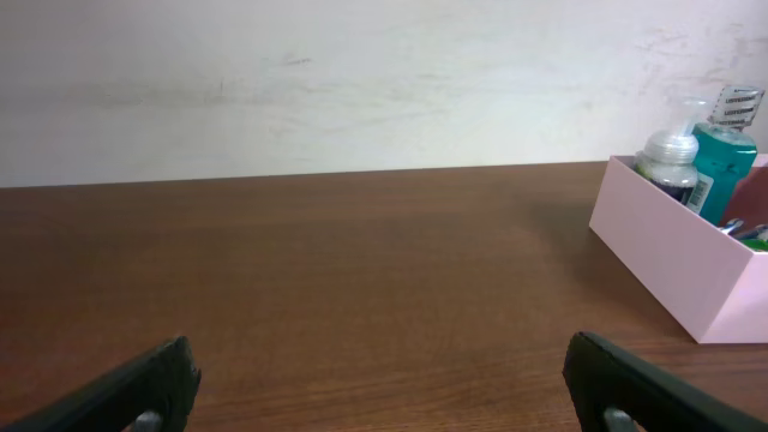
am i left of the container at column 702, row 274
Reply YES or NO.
YES
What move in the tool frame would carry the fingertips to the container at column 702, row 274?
right 25.9 cm, down 10.8 cm and forward 19.1 cm
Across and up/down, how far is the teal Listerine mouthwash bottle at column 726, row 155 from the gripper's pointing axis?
right 31.6 cm and down 3.4 cm
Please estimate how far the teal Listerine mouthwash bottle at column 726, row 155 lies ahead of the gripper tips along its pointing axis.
27.6 cm
